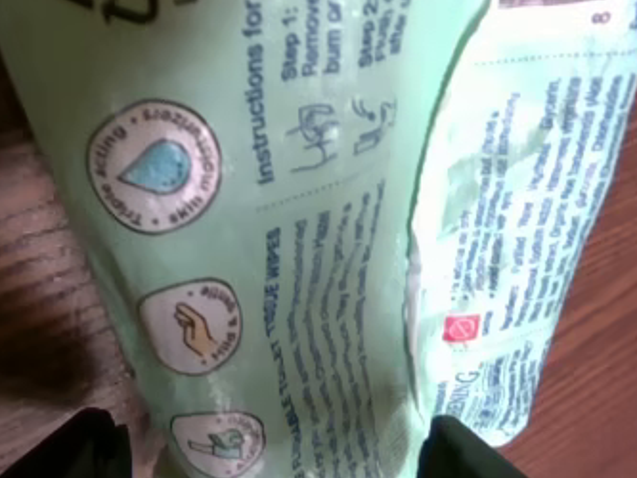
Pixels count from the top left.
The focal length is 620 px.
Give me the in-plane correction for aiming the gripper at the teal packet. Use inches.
right by 0.3, then up by 2.4
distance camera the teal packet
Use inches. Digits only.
2.4
